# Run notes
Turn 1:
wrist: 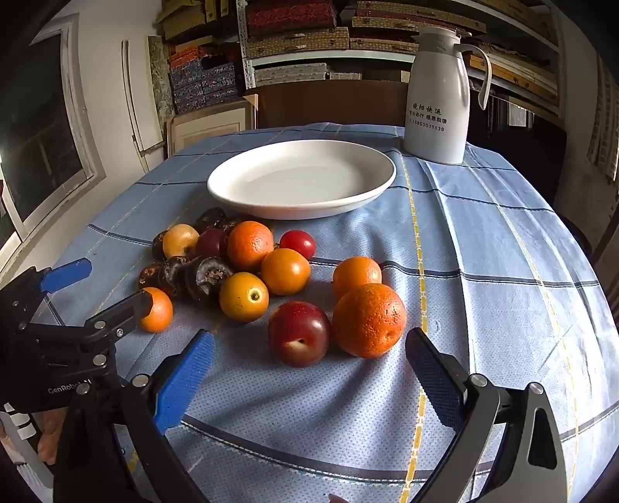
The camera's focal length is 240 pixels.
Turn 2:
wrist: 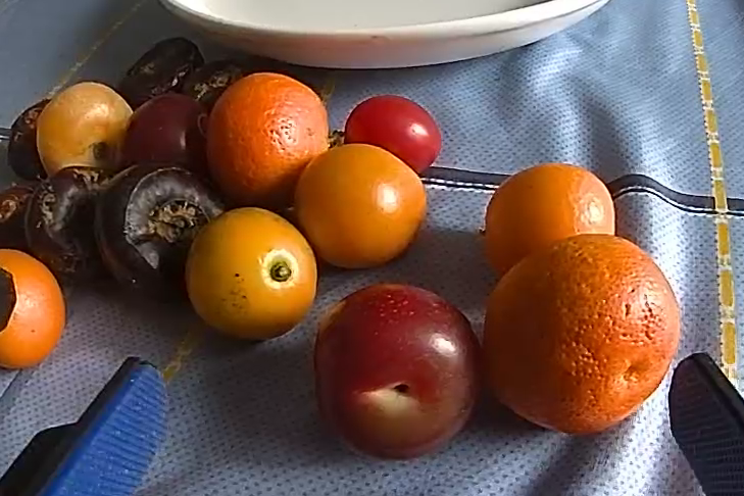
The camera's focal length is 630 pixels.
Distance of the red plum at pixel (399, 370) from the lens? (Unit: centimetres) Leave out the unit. 12.9
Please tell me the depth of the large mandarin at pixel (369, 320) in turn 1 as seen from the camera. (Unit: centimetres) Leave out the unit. 12.5
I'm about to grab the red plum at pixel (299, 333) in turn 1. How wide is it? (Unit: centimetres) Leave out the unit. 3.6
